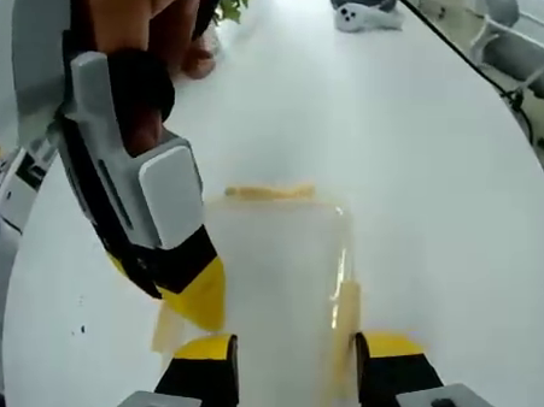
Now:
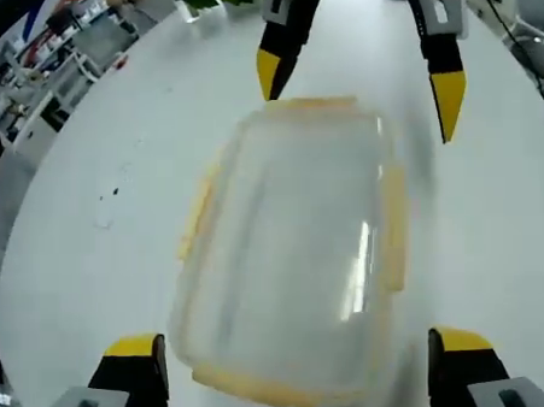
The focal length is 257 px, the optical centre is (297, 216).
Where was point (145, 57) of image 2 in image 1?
hidden
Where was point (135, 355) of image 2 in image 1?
on the gripper
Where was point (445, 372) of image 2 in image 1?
on the gripper
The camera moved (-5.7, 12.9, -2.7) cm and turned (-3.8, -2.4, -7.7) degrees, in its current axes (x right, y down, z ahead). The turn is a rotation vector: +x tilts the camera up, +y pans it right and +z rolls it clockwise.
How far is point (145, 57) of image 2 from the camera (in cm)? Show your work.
Match in image 1: hidden, so can't triangulate
Depth ≈ 53.9 cm
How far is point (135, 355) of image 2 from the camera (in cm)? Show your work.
Match in image 1: it moves with the camera, so can't triangulate
Depth ≈ 7.2 cm
